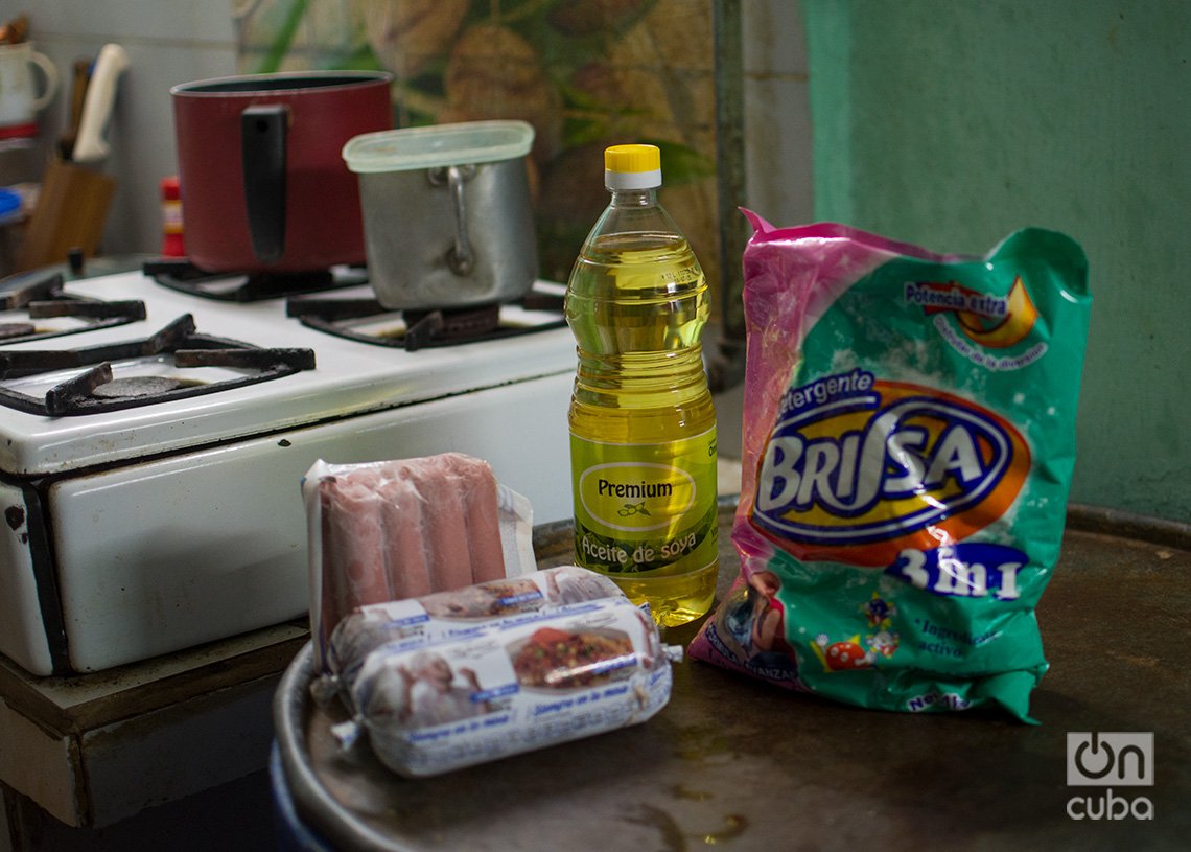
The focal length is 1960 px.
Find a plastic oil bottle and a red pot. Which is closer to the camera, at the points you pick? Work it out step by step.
Plastic oil bottle: pixel (640, 399), depth ≈ 116.6 cm
Red pot: pixel (275, 167), depth ≈ 149.4 cm
Comparison: 116.6 < 149.4
Closer to the camera: plastic oil bottle
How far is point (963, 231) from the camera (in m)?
1.524
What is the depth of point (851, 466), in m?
1.039
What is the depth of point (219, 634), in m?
1.242
